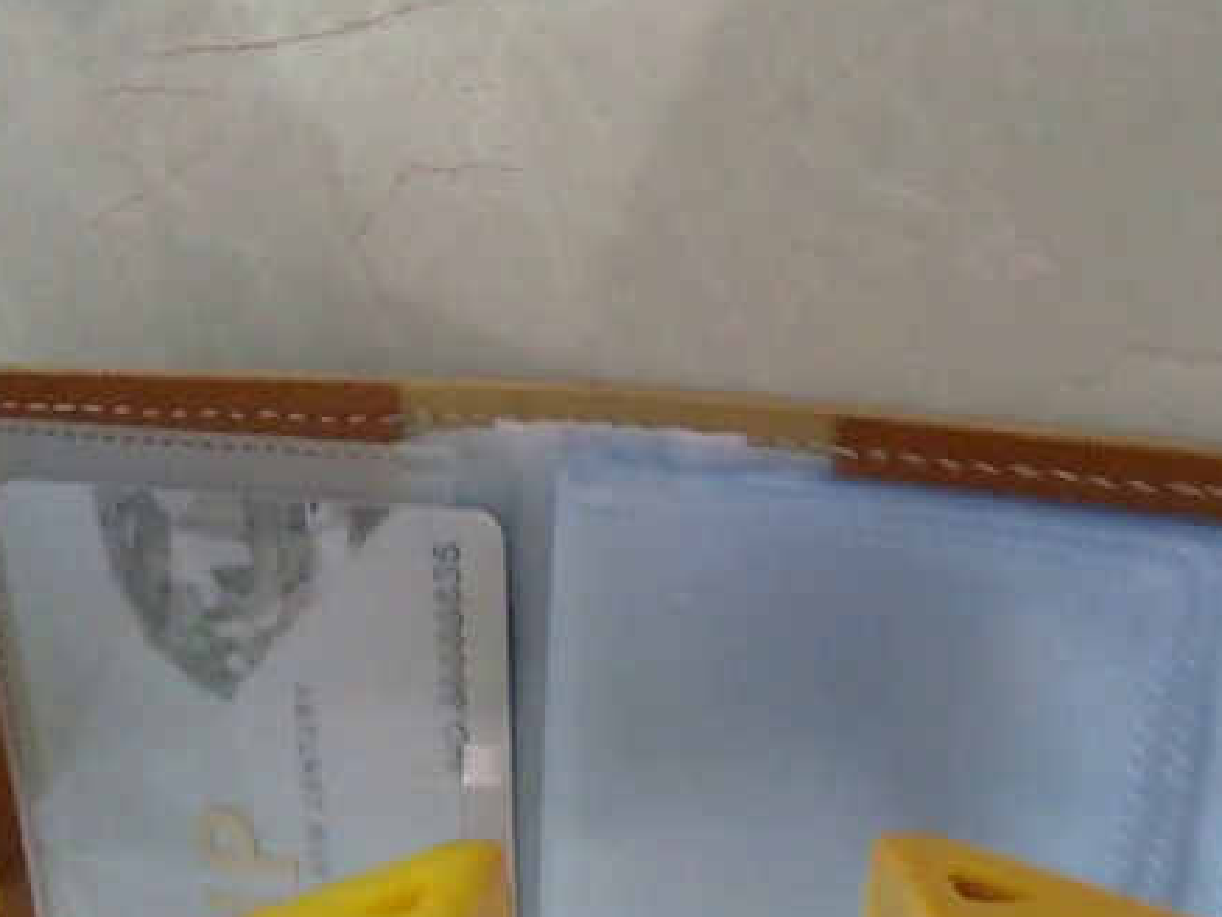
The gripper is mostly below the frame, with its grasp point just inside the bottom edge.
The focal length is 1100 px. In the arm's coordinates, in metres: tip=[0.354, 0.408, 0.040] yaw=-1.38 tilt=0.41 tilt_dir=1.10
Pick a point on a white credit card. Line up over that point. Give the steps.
White credit card: at (253, 683)
Where the gripper would land: (727, 826)
Offset right in the picture ~ -0.049 m
Offset up in the picture ~ 0.010 m
Picture right, in the arm's axes = (cos(yaw), sin(yaw)) = (cos(-1.38), sin(-1.38)) = (0.190, -0.982)
Picture up, in the arm's axes = (-sin(yaw), cos(yaw)) = (0.982, 0.190)
Move = offset right * picture right + offset up * picture up = -0.049 * (0.190, -0.982) + 0.010 * (0.982, 0.190) = (0.001, 0.050) m
Goal = tip + move = (0.354, 0.408) + (0.001, 0.050) = (0.355, 0.458) m
Length of the move = sqrt(0.001**2 + 0.050**2) = 0.050 m
Lined up already (within 0.02 m)? 0.050 >= 0.02, so no
